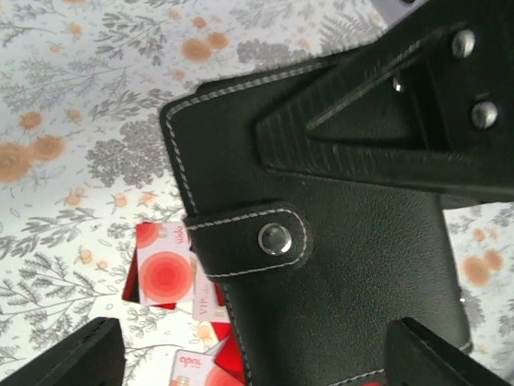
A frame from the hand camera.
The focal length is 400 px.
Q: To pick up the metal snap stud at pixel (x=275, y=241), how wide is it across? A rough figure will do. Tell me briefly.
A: Something like 10 mm.
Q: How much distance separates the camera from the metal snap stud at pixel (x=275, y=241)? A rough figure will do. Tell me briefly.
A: That's 125 mm.
